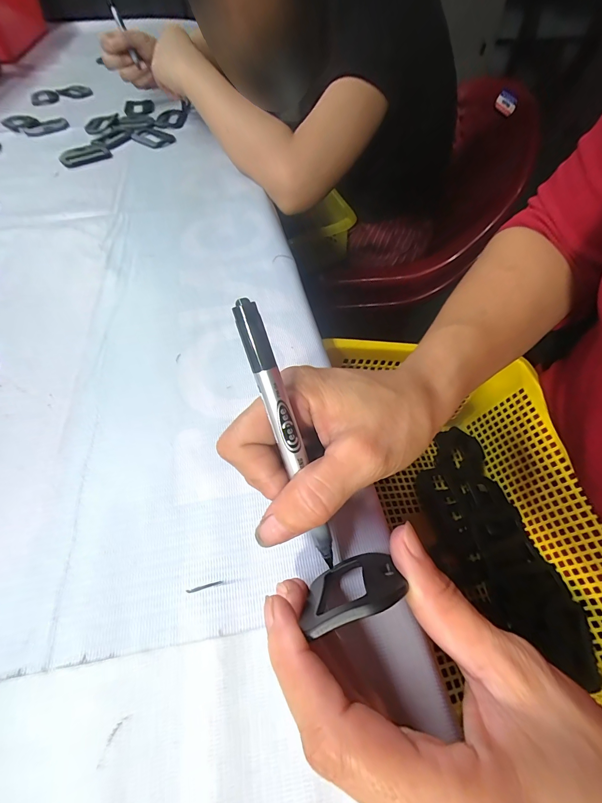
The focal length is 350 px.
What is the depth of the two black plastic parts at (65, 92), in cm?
59.6
